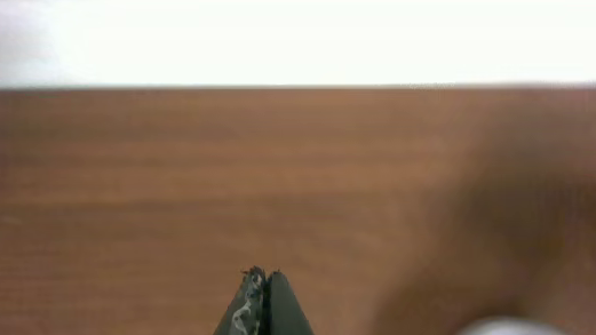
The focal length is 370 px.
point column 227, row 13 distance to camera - 14.6 inches
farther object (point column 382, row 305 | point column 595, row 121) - point column 595, row 121
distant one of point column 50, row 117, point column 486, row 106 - point column 486, row 106
